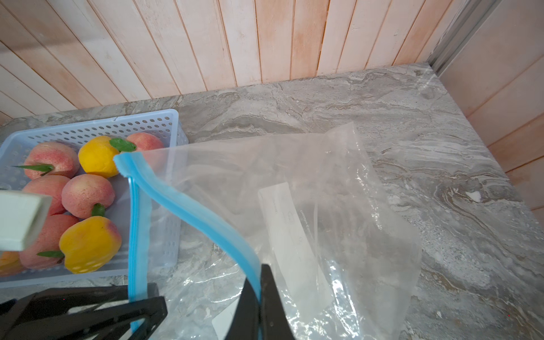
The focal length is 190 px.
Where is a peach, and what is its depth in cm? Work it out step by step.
Pixel: (87, 190)
Edges: (77, 176), (93, 206)
Apparent size = √((93 − 77)² + (206 − 176)²) = 34 px
Physical size ≈ 5.7 cm
Distance = focal length × physical size ÷ apparent size = 190 × 5.7 ÷ 34 = 31.9 cm
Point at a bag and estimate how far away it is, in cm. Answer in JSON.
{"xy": [352, 269], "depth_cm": 29.0}
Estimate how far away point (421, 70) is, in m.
0.459
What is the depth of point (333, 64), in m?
0.450
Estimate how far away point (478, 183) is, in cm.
32.7
